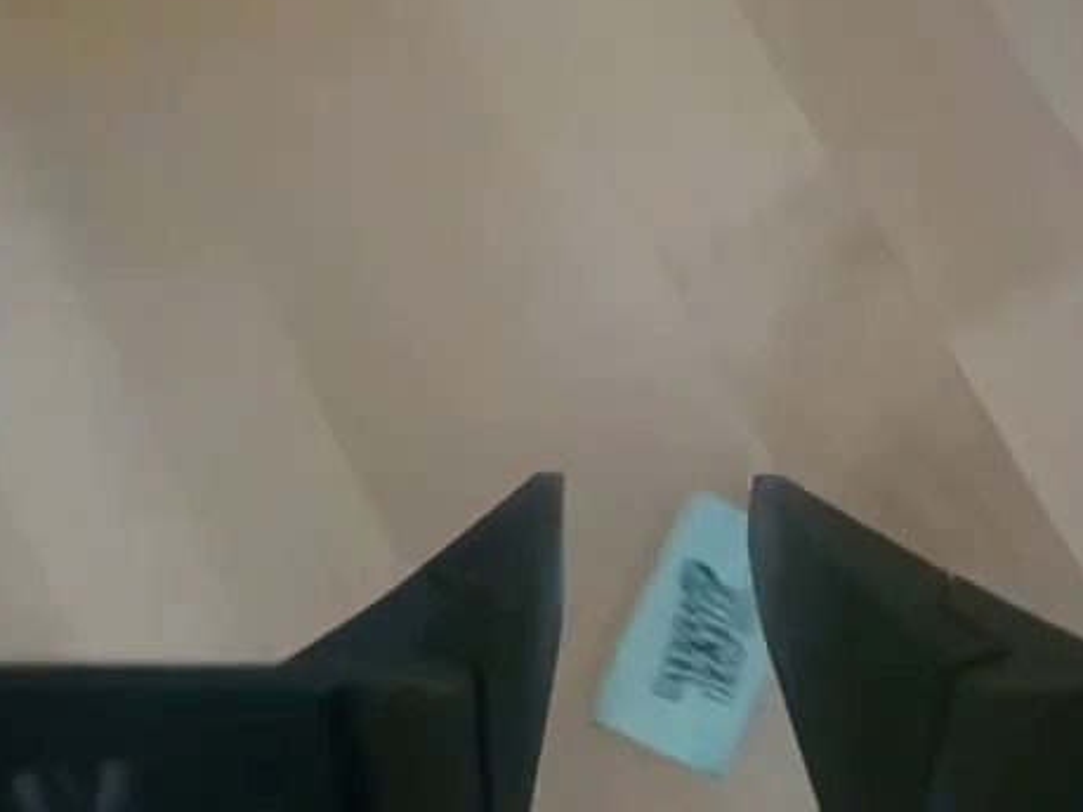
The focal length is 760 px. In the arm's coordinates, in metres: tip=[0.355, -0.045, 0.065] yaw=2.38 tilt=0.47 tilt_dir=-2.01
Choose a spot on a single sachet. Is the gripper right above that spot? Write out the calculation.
Single sachet: at (685, 636)
Going straight down, the gripper lands at: (671, 488)
Error right in the picture ≈ 0.003 m
Error up in the picture ≈ -0.035 m
Picture right, in the arm's axes = (cos(yaw), sin(yaw)) = (cos(2.38), sin(2.38)) = (-0.724, 0.690)
Picture up, in the arm's axes = (-sin(yaw), cos(yaw)) = (-0.690, -0.724)
Move = error right × picture right + error up × picture up = 0.003 × (-0.724, 0.690) + (-0.035) × (-0.690, -0.724) = (0.022, 0.027) m
Target = tip + move = (0.355, -0.045) + (0.022, 0.027) = (0.377, -0.018) m
Distance to move = √(0.022² + 0.027²) = 0.035 m
Lined up (within 0.02 m)? 0.035 ≥ 0.02, so no
